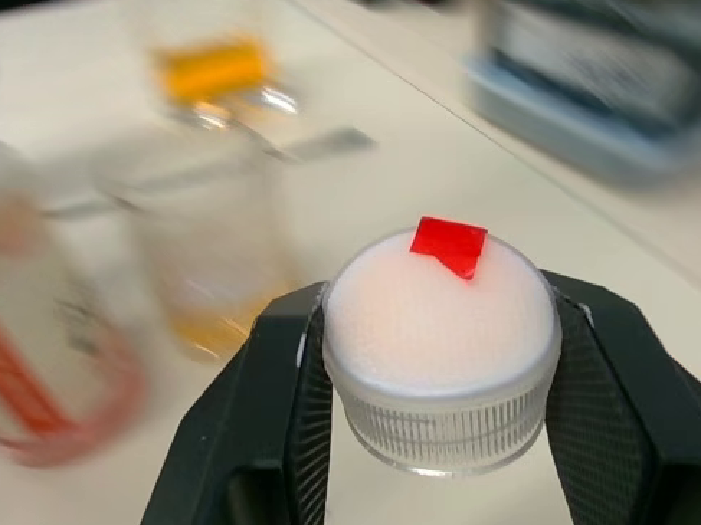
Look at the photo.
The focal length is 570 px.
What's the camera's distance to point (494, 0)? Report lengths in cm. 37.7 cm
Camera distance of point (487, 403)? Report lengths in cm. 7.2 cm
Which one is closer up, point (58, 361) or point (292, 445)? point (292, 445)
Report the depth value at point (559, 432). Report lengths in cm. 8.0 cm
